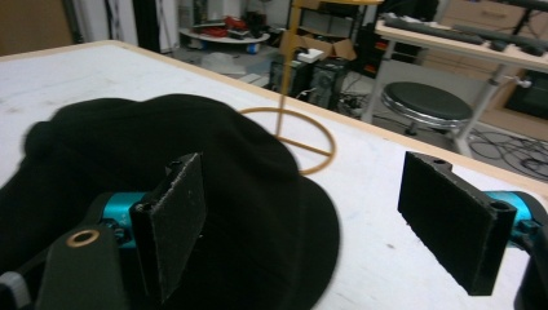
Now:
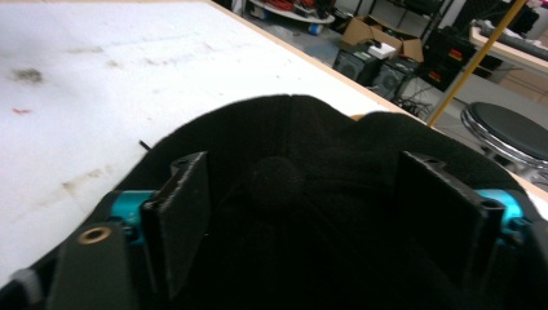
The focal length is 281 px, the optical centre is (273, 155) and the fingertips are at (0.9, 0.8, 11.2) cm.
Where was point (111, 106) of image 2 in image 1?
[9, 143]
